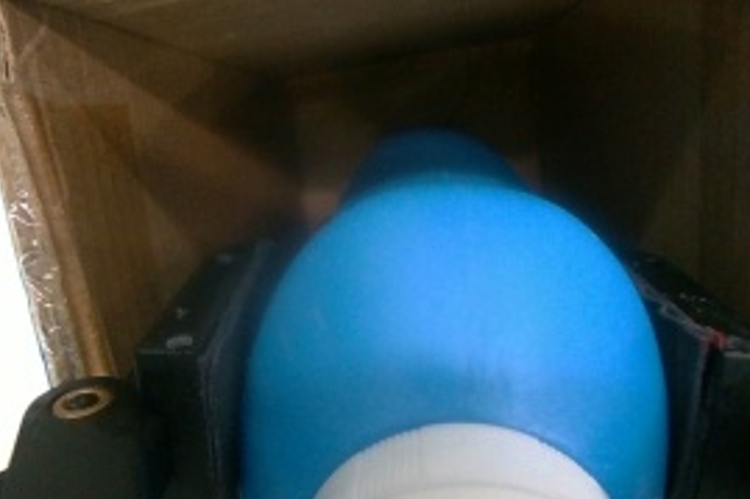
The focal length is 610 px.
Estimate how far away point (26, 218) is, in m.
0.081
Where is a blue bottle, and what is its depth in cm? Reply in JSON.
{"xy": [455, 316], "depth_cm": 6.7}
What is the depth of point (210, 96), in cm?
14.3
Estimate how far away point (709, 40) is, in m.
0.098
